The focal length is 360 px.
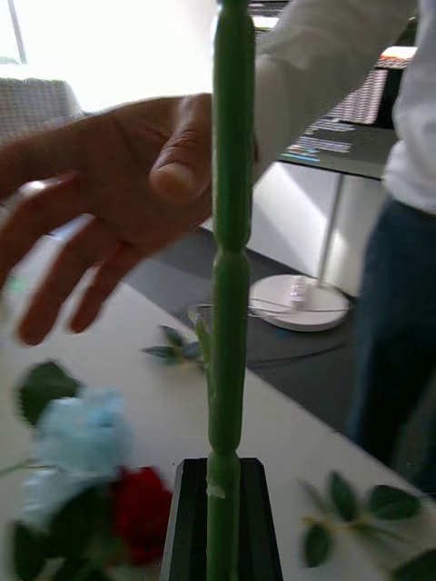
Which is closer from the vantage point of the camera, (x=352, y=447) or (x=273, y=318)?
(x=352, y=447)

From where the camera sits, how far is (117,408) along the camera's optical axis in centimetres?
37.4

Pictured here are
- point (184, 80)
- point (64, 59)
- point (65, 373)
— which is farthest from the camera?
point (64, 59)

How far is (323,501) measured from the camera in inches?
15.30

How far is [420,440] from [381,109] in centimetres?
131.3

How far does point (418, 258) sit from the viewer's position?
58.0 cm

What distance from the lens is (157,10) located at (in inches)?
101.48

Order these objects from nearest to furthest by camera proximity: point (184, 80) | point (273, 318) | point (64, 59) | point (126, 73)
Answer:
point (273, 318)
point (184, 80)
point (126, 73)
point (64, 59)

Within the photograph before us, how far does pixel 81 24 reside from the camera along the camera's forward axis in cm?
327.2

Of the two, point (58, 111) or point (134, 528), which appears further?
point (58, 111)

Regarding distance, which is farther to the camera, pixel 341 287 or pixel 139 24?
pixel 139 24

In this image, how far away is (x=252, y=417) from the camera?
48.6 cm

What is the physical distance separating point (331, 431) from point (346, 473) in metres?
0.059

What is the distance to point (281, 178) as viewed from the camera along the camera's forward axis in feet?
7.349

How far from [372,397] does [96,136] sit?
791 mm

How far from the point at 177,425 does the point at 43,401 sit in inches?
6.70

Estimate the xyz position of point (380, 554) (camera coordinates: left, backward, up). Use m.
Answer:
(-0.163, -0.346, -0.257)

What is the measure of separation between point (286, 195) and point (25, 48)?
11.602 feet

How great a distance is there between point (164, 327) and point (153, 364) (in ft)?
0.305

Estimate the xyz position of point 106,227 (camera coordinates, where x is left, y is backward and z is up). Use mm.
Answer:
(61, -203, 37)

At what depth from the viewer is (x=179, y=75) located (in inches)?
103.58

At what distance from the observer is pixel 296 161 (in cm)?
174.8

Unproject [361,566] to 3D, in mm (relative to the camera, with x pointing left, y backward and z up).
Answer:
(-142, -337, -263)
